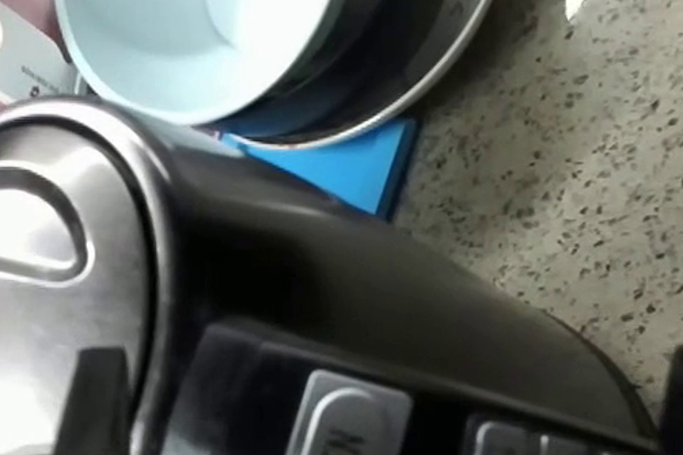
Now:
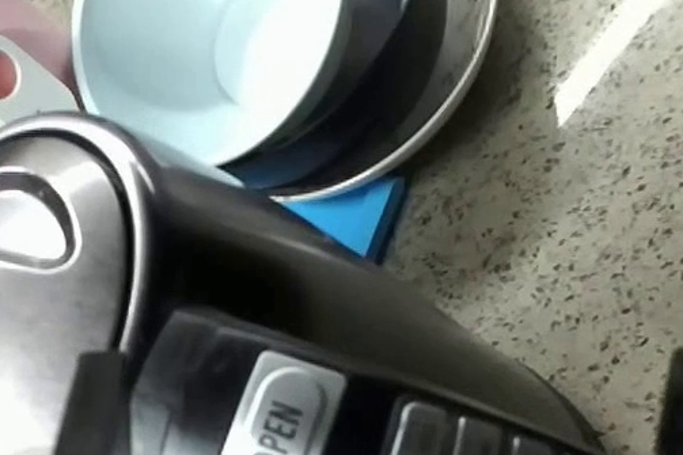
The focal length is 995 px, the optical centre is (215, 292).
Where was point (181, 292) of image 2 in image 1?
[209, 302]
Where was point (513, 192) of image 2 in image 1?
[534, 130]
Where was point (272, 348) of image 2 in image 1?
[322, 366]
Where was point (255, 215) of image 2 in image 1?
[283, 206]
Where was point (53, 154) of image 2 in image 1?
[53, 145]
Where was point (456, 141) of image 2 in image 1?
[469, 77]
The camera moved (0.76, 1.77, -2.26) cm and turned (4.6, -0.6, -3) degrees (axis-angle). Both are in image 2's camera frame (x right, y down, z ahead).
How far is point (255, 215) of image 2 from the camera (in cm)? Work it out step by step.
In image 1: (283, 206)
Lens distortion: small
Corrected for the turn = (283, 206) rotated by (-4.6, 0.6, 3) degrees = (296, 290)
Shift in y = 290 - 215 = 75 px
Pixels from centre = 290 - 292 = -2 px
Depth = (focal length × move down - pixels from centre × move ahead) / shift = (995 × 1.77 - (-2) × (-2.26)) / 75 = (1761.15 - 4.52) / 75 = 1756.63 / 75 = 23.4 cm
